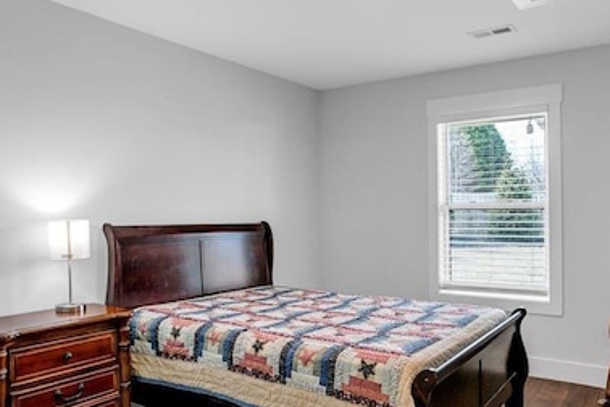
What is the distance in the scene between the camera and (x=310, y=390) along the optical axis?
237 centimetres

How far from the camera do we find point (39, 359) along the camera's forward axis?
2.58 m

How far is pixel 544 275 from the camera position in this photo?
13.5 feet

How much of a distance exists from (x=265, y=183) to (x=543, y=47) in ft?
8.21

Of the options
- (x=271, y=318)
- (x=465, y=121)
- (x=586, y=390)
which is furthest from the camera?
(x=465, y=121)

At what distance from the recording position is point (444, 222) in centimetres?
461

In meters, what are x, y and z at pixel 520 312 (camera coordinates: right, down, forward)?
(1.32, 0.67, 3.13)

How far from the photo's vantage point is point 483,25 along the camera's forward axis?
343 centimetres

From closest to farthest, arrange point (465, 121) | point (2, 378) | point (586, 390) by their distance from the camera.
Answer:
point (2, 378), point (586, 390), point (465, 121)

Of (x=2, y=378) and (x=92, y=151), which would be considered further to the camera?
(x=92, y=151)

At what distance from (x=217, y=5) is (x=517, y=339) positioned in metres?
2.74

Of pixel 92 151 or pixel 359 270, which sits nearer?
pixel 92 151

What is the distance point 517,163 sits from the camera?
4.25 meters

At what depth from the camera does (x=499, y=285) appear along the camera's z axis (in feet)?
14.2

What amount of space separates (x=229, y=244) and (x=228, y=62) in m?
1.50

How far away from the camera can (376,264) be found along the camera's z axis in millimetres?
4947

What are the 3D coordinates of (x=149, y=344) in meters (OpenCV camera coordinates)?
(-0.90, 0.82, 3.06)

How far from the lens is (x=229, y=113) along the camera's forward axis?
14.3 ft

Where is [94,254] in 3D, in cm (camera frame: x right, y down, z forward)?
(-133, 33, 336)

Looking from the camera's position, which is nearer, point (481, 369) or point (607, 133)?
point (481, 369)

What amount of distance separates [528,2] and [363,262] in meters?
2.75

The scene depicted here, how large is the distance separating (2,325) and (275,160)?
269 cm

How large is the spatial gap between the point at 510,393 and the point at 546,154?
1944mm
